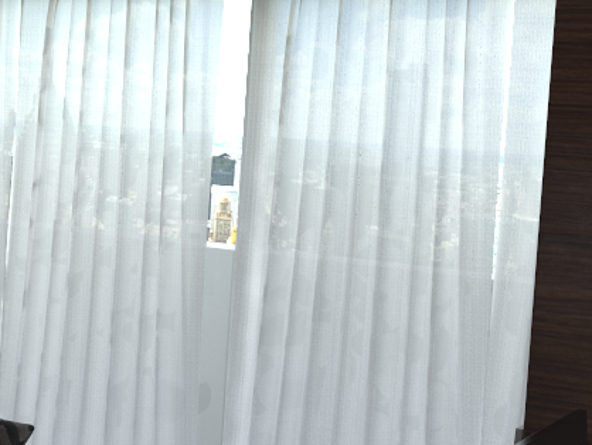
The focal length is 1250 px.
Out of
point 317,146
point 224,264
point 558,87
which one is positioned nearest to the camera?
point 558,87

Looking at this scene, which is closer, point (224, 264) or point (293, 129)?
point (293, 129)

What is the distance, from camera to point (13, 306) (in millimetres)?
5888

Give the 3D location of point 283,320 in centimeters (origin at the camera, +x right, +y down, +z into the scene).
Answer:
(-5, 41, 519)

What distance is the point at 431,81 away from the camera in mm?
4829

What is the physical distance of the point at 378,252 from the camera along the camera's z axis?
4.90m

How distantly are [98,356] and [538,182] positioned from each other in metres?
2.19

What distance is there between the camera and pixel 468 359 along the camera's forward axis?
4.78m

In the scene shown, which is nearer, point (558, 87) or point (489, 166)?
point (558, 87)

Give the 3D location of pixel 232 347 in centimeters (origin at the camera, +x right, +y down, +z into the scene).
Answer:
(-27, 53, 526)

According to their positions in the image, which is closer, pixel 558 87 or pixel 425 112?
pixel 558 87

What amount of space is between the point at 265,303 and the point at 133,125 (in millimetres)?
1046

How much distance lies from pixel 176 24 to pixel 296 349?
1.49 meters

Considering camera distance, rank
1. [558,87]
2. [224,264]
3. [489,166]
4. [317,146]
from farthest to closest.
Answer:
[224,264]
[317,146]
[489,166]
[558,87]

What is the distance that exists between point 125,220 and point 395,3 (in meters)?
1.57

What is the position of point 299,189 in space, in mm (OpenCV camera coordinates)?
(14, -138, 5150)

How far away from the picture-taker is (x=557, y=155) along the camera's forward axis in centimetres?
290

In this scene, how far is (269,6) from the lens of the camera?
5149mm

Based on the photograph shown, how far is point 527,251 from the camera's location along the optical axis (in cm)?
471

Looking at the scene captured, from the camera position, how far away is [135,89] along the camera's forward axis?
551cm

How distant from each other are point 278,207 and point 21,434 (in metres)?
1.38

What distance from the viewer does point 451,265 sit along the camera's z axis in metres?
4.83

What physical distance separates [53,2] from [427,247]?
2133 millimetres
